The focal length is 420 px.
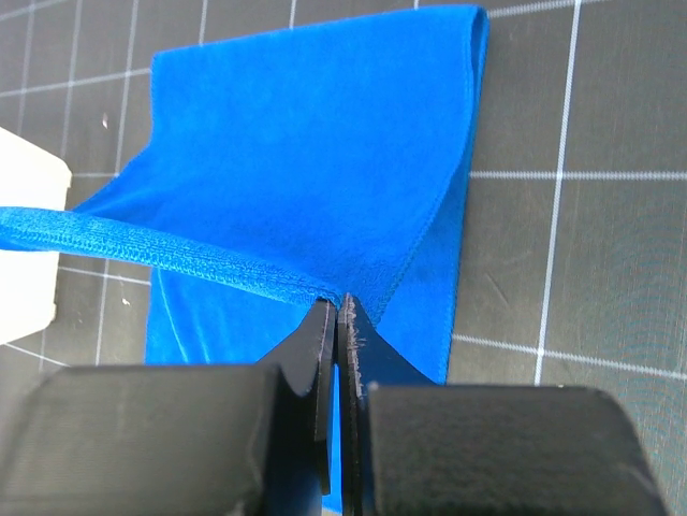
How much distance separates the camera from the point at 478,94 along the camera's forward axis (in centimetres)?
27.5

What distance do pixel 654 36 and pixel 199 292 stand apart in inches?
14.50

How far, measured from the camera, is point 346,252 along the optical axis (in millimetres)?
303

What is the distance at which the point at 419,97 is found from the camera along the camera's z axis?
29.3cm

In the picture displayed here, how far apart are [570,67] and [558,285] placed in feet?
0.44

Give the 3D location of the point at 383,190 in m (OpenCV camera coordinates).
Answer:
(0.028, -0.048, 0.304)

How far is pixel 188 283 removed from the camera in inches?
14.88

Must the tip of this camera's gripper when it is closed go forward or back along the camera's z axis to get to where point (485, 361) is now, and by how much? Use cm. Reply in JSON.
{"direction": "forward", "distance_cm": 11.9}

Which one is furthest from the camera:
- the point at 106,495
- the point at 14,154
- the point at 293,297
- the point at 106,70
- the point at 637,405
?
the point at 106,70

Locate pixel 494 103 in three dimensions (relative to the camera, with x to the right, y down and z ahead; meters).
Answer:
(0.098, -0.100, 0.273)

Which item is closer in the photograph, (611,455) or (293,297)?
(611,455)

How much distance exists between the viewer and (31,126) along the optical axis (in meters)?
0.53

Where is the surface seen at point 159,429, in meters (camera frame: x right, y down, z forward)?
(-0.014, 0.013, 0.032)

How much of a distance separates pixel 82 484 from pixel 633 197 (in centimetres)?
28.0

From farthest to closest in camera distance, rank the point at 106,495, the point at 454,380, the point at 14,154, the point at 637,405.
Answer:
the point at 14,154, the point at 454,380, the point at 637,405, the point at 106,495

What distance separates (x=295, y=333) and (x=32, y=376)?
550 millimetres

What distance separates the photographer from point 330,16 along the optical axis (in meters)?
0.33

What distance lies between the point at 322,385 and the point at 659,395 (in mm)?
237

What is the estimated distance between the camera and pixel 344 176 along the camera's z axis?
0.32 meters

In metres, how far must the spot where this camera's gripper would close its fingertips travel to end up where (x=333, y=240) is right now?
0.17

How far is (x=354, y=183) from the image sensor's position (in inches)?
12.39

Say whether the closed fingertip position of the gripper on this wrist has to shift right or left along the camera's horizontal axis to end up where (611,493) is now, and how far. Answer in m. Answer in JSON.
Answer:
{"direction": "right", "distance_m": 0.021}

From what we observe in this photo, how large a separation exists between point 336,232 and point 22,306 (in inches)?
14.31

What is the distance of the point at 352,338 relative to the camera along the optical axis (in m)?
0.10

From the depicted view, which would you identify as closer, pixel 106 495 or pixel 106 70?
pixel 106 495

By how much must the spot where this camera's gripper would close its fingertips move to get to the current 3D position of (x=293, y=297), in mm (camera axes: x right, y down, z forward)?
(-16, -4, 3)

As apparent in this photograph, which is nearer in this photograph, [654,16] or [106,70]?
[654,16]
